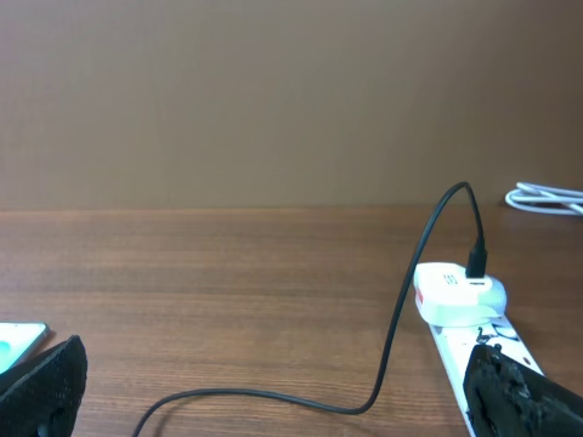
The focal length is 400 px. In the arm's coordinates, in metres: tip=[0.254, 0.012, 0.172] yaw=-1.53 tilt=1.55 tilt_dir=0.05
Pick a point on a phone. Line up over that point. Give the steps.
Phone: at (6, 340)
Where the gripper would land: below the image
Offset right in the image ≈ -0.264 m
Offset up in the image ≈ 0.208 m
Image right, in the arm's axes = (cos(yaw), sin(yaw)) = (cos(-1.53), sin(-1.53)) = (0.041, -0.999)
Image up, in the arm's axes = (-sin(yaw), cos(yaw)) = (0.999, 0.041)
Move = offset right × image right + offset up × image up = -0.264 × (0.041, -0.999) + 0.208 × (0.999, 0.041) = (0.197, 0.272) m
Goal = tip + move = (0.254, 0.012) + (0.197, 0.272) = (0.451, 0.284) m
Distance to move = √(0.197² + 0.272²) = 0.336 m
Lined up before the move (within 0.02 m)? 0.336 ≥ 0.02, so no
